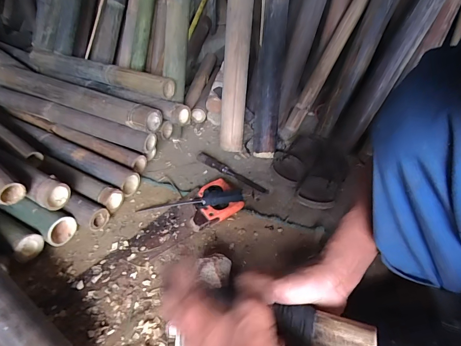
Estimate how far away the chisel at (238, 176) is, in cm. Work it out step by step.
Edges: (197, 154), (268, 192)
True size ~ 23.3 cm
Size in pixels = sqrt((268 - 197)**2 + (192 - 154)**2) = 81 px
Focal length ~ 300 px
Depth = focal length * true size / size in pixels = 300 * 23.3 / 81 = 86.3 cm
